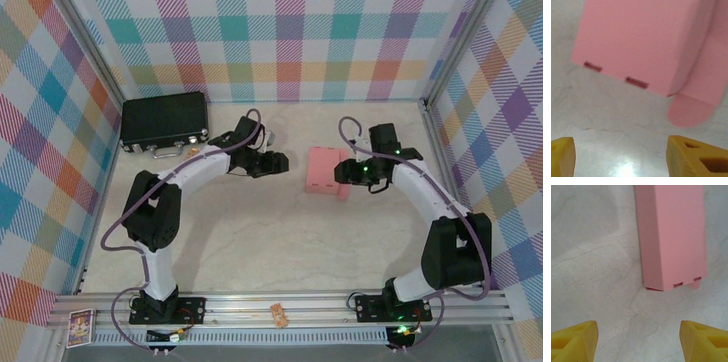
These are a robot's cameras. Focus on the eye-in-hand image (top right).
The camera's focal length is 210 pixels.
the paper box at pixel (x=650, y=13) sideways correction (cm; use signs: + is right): +2.6
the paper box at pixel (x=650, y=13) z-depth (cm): 16.7
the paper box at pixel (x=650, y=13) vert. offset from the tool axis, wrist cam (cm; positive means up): +4.1
